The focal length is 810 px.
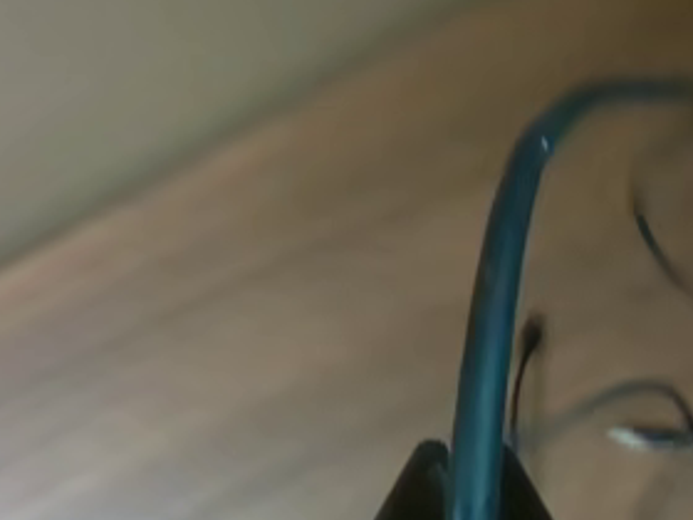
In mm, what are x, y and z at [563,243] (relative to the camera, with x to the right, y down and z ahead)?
(130, -9, 469)

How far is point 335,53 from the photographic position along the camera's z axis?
1.874 ft

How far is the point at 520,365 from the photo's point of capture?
0.451 metres

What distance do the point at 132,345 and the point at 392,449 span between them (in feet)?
0.619

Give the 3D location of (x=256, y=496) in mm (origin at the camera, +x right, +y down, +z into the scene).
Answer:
(-48, 131, 476)

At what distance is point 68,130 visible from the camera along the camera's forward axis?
1.774 ft

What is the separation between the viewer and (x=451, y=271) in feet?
1.598

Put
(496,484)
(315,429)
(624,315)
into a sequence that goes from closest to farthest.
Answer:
(496,484)
(624,315)
(315,429)

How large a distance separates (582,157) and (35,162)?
353 mm

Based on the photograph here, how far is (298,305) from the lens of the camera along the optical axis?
51.4 centimetres

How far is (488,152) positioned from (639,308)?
14.1 cm

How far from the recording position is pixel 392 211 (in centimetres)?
51.8

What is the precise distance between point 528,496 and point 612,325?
1.269 feet

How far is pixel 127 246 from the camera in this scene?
57.7cm

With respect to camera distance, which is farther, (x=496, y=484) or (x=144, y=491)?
(x=144, y=491)

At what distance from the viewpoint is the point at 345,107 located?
1.842 ft

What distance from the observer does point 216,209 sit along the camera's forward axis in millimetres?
564

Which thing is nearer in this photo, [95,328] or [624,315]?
[624,315]

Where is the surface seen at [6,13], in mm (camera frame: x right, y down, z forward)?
(-182, -135, 455)

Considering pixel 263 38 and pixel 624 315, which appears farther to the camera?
pixel 263 38

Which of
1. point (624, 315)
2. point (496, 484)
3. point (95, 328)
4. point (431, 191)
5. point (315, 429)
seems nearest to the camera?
point (496, 484)

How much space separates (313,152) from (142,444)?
0.211m

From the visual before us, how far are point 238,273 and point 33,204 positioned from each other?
15.9 cm
